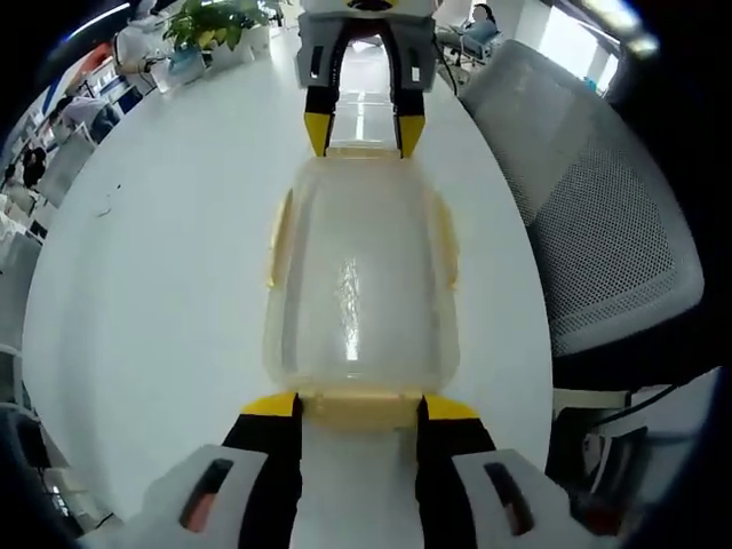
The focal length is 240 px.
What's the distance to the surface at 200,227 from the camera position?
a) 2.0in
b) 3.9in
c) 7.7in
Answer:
c
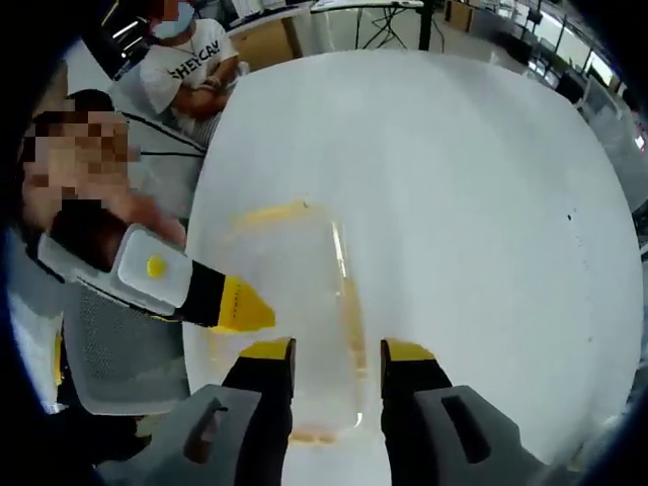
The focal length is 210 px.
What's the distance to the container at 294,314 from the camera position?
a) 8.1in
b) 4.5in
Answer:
a
